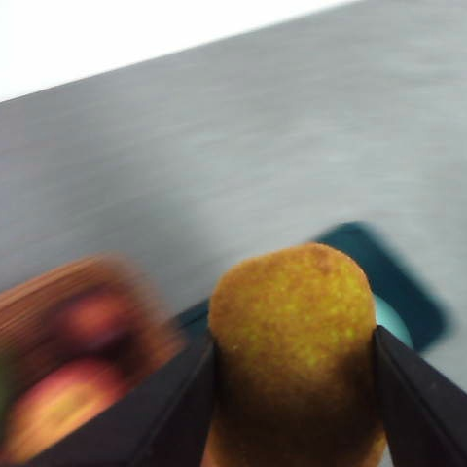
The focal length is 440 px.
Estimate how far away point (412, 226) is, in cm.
53.9
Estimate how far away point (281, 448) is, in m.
0.108
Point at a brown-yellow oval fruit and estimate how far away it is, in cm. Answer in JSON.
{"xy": [293, 323], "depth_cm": 11.0}
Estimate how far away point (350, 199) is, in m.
0.547
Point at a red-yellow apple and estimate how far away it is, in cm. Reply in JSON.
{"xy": [86, 386], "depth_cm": 31.8}
